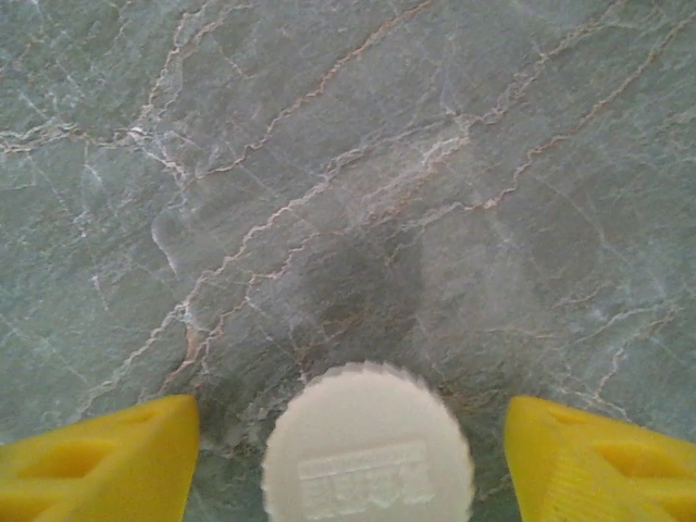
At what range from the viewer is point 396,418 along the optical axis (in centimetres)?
8.0

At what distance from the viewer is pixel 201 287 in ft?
0.329

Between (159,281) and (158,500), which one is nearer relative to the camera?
(158,500)

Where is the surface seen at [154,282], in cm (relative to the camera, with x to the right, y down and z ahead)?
(-4.7, 0.6, 10.1)

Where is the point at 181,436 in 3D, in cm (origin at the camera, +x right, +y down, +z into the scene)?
(-3.4, 3.6, 8.4)

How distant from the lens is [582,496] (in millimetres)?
64

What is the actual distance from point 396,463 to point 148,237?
0.075m

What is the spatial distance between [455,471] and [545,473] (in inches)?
0.63

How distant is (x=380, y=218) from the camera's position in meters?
0.100

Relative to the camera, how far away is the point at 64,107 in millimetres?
102

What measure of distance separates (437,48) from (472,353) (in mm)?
73

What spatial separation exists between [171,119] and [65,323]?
55 millimetres

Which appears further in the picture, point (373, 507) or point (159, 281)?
point (159, 281)

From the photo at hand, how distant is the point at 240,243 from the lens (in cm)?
10.1

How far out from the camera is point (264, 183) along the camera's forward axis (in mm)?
101

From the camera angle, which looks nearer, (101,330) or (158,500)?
(158,500)

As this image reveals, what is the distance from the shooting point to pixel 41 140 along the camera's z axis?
10.2 centimetres

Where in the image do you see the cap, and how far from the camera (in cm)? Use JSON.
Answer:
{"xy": [369, 458], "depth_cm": 8.0}
